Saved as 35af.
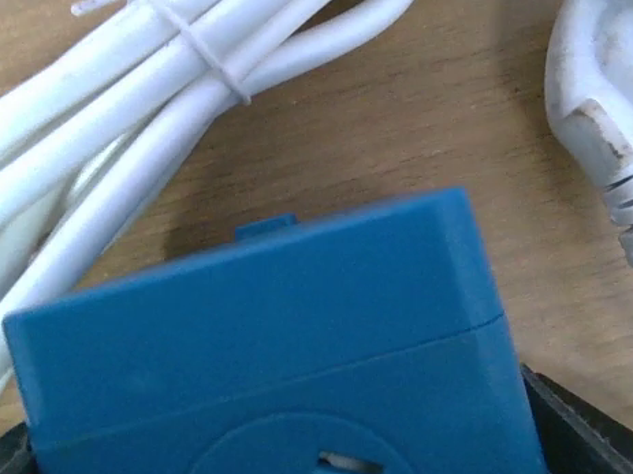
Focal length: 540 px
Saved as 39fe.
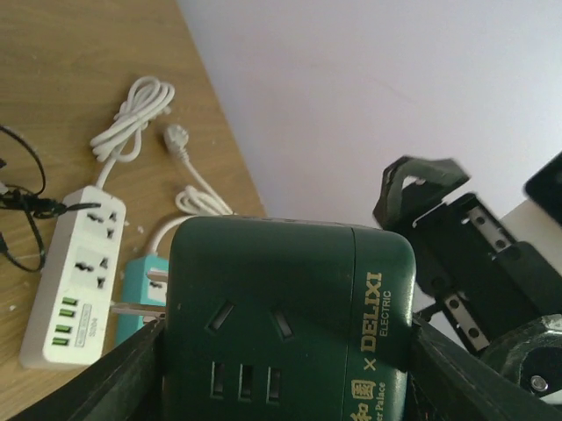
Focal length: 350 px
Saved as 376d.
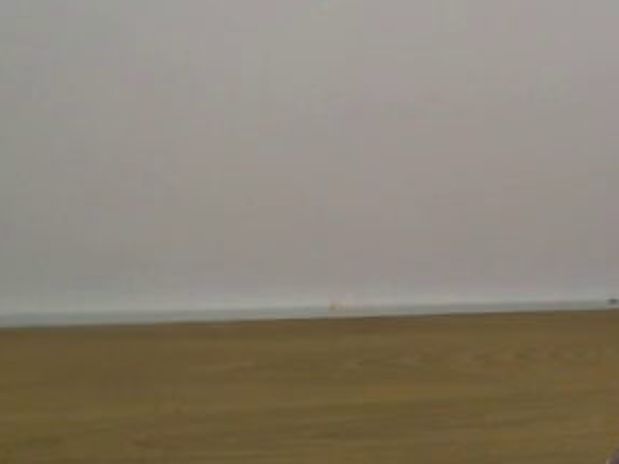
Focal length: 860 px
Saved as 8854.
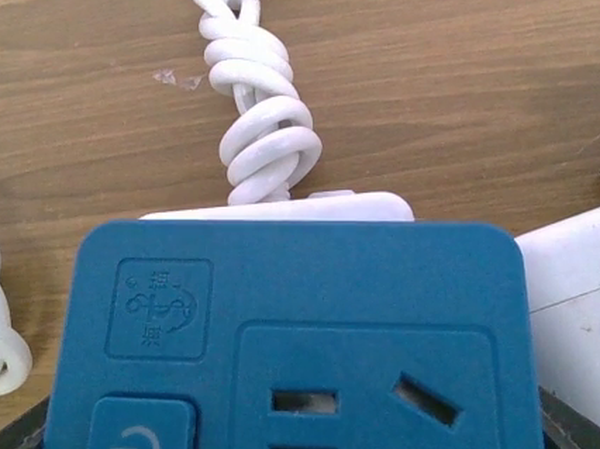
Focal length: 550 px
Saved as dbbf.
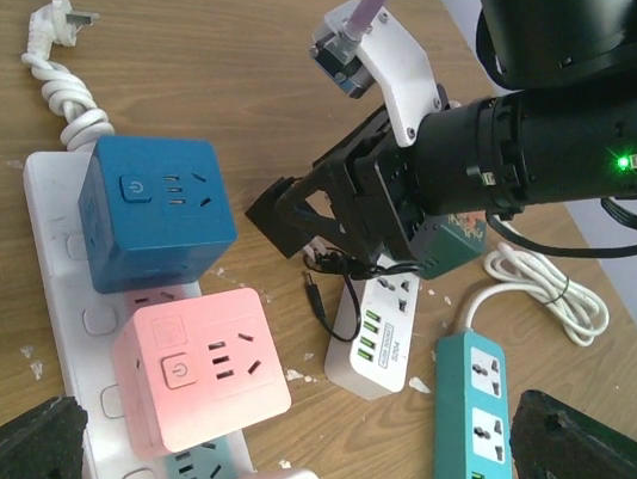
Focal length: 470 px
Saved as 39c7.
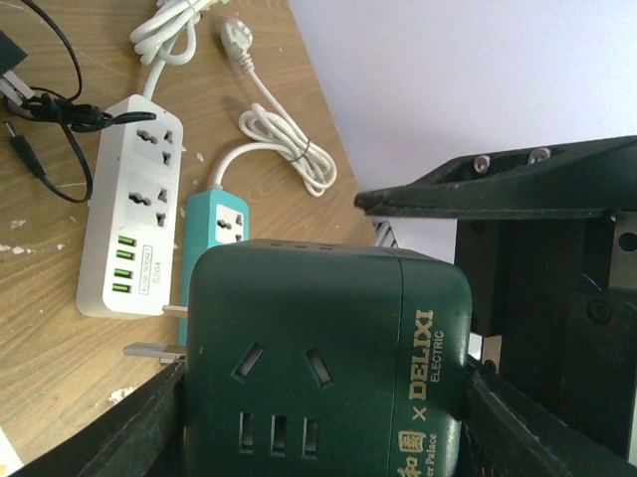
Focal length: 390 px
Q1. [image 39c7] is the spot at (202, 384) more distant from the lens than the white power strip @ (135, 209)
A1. No

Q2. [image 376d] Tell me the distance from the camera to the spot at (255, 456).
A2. 55.3 centimetres

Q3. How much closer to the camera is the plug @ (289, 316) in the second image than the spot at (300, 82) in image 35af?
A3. 4.0 centimetres

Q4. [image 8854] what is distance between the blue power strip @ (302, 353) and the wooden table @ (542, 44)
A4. 15.4 centimetres

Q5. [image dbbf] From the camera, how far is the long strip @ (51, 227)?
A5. 23.9 centimetres

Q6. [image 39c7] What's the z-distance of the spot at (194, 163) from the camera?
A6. 36.1 centimetres

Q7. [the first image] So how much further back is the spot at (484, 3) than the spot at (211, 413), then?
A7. 5.0 centimetres

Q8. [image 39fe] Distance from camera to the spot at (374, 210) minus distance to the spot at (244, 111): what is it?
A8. -50.6 centimetres

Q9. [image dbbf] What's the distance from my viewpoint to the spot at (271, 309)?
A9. 32.7 centimetres

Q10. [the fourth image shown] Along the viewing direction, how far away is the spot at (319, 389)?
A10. 6.6 centimetres

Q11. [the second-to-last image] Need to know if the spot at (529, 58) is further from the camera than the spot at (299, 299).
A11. No

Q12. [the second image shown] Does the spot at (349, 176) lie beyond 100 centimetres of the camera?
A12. No

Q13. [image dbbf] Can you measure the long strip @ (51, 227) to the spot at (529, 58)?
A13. 23.7 centimetres

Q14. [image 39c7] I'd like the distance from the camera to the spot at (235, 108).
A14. 42.9 centimetres

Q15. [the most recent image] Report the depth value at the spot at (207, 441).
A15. 7.7 centimetres

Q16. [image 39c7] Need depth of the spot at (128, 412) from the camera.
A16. 6.6 centimetres

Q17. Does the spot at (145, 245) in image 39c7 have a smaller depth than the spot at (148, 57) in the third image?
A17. Yes

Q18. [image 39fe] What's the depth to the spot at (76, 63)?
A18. 39.6 centimetres

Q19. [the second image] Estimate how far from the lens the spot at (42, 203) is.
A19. 25.7 centimetres

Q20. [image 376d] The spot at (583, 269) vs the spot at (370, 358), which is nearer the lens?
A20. The spot at (370, 358)

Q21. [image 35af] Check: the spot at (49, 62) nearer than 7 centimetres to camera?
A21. No

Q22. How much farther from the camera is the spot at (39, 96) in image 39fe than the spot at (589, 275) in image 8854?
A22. 23.9 centimetres

